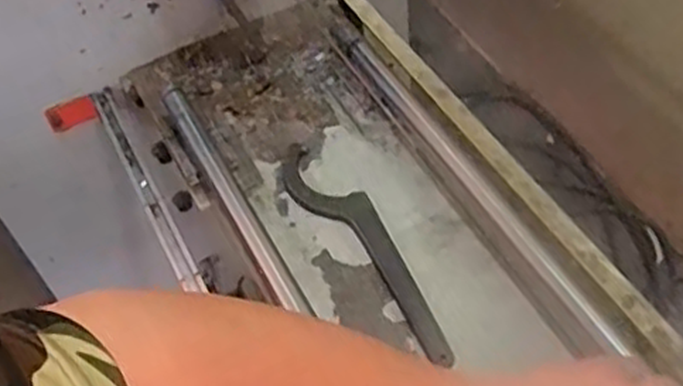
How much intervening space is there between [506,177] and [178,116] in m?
0.38

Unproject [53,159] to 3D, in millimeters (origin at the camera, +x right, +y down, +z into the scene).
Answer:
(-398, -47, 1101)

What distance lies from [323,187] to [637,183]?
0.92 m

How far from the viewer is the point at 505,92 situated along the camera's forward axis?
1845 millimetres

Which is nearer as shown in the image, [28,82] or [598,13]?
[28,82]

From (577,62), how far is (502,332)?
102.1 centimetres

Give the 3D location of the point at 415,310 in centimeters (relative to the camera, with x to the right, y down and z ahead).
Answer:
(7.4, 11.8, 80.5)

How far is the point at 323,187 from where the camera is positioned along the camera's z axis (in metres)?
0.91

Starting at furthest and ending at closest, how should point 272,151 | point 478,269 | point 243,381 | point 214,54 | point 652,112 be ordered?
point 652,112
point 214,54
point 272,151
point 478,269
point 243,381

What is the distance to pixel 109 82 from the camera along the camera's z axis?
1062mm

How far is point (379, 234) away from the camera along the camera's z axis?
2.851 feet

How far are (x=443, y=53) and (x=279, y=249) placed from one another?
1.18m

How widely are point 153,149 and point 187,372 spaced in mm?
860

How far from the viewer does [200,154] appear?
909mm

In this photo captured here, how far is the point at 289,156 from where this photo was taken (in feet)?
3.12

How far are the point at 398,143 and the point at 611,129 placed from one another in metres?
0.84

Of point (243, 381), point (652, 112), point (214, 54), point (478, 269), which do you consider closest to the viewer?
point (243, 381)

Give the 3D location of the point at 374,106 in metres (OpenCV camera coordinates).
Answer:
(0.039, -0.104, 0.969)

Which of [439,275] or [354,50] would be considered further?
[354,50]

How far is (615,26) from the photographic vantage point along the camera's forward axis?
152.9 cm

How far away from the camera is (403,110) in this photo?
96.4 centimetres

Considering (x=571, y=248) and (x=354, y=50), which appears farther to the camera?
(x=354, y=50)

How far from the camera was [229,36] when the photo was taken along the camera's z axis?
1082mm
